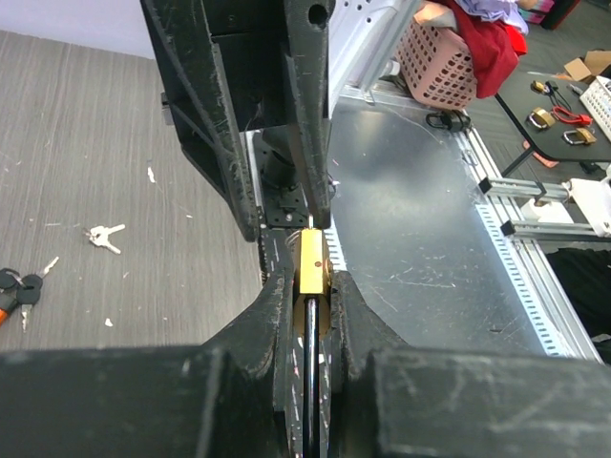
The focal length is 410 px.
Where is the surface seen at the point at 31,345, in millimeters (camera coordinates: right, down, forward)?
(-294, 126, 446)

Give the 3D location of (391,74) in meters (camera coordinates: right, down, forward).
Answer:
(0.211, -0.376, 1.001)

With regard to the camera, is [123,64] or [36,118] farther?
[123,64]

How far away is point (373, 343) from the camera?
8.2 centimetres

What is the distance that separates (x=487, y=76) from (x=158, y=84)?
0.652 m

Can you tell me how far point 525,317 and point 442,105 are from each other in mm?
515

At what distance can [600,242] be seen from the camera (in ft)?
3.003

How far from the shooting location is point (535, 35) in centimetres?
374.0

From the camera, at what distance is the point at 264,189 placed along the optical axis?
65.6cm

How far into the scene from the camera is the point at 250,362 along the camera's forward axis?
70 mm

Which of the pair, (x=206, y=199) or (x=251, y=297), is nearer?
(x=251, y=297)

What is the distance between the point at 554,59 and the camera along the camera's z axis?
3.550 m

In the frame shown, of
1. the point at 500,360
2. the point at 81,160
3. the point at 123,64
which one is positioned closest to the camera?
the point at 500,360

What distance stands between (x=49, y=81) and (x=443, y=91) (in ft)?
2.523

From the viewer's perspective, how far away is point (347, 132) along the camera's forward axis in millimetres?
835

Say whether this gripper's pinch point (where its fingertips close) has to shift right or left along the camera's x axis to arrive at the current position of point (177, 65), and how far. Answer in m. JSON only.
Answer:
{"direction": "left", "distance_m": 0.047}

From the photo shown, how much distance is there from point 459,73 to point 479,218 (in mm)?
320

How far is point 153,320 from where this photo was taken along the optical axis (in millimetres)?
503

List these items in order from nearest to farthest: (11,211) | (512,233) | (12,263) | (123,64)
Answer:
(12,263) → (11,211) → (123,64) → (512,233)

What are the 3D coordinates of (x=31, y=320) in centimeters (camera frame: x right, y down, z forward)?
(-30.3, 10.1, 45.9)

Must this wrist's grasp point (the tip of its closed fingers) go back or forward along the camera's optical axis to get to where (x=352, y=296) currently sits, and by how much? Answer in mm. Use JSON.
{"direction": "back", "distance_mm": 36}

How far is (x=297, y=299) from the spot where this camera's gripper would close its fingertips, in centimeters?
2.5

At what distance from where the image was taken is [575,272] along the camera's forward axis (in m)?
0.963

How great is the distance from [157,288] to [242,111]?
0.384 meters

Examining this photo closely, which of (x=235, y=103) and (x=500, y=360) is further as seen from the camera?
(x=235, y=103)

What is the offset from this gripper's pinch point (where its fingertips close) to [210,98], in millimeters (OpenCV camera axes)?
(-35, -67, 3)

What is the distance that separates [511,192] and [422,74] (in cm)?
32.8
